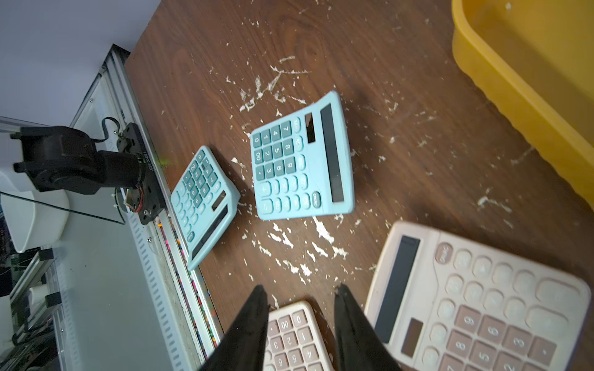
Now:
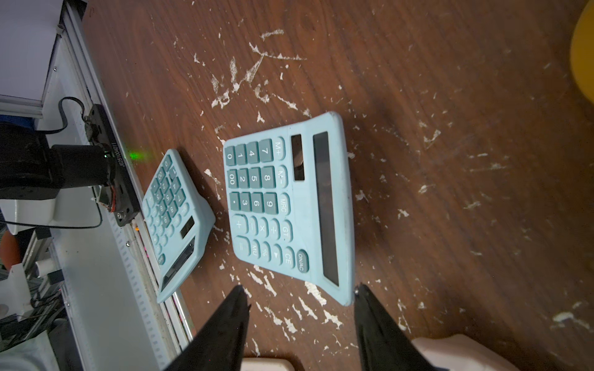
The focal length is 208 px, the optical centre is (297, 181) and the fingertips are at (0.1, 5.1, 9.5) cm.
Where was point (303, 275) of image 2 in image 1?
[317, 210]
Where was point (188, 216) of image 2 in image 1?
[220, 191]
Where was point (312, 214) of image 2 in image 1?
[322, 163]
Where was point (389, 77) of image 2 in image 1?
[364, 76]
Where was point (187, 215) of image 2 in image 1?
[219, 191]
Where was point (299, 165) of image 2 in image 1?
[310, 132]
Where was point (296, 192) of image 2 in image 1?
[309, 151]
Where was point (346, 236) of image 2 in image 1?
[347, 169]
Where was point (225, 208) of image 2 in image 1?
[248, 185]
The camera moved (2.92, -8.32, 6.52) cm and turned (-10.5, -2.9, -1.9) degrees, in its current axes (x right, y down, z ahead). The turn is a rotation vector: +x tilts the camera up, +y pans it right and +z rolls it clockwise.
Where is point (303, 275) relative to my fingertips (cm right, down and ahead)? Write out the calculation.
Same point in image 1: (317, 210)
Lens distortion: small
Corrected for the turn = (317, 210) rotated by (10.5, 2.9, 1.9) degrees = (327, 173)
Disparity in y = 173 − 275 = -102 px
Pixels from centre = 173 − 181 = -8 px
Depth = (focal length × move down − pixels from centre × move ahead) ÷ disparity = (208 × (-8.32) − (-8) × 6.52) ÷ (-102) = (-1730.56 − (-52.16)) ÷ (-102) = -1678.4 ÷ (-102) = 16.5 cm
Right of the camera ≈ 0.5 cm
Down from the camera ≈ 6.9 cm
Offset = (right, down, depth) − fingertips = (0.5, 6.9, 16.5) − (0.1, 5.1, 9.5) = (0.4, 1.8, 7.0) cm
Between the fingers? no
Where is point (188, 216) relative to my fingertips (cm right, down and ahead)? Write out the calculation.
Same point in image 1: (220, 191)
Lens distortion: small
Corrected for the turn = (220, 191) rotated by (10.5, 2.9, 1.9) degrees = (231, 150)
Disparity in y = 150 − 216 = -66 px
Pixels from centre = 150 − 181 = -31 px
Depth = (focal length × move down − pixels from centre × move ahead) ÷ disparity = (208 × (-8.32) − (-31) × 6.52) ÷ (-66) = (-1730.56 − (-202.12)) ÷ (-66) = -1528.44 ÷ (-66) = 23.2 cm
Right of the camera ≈ -12.1 cm
Down from the camera ≈ 3.6 cm
Offset = (right, down, depth) − fingertips = (-12.1, 3.6, 23.2) − (0.1, 5.1, 9.5) = (-12.2, -1.5, 13.7) cm
Between the fingers? no
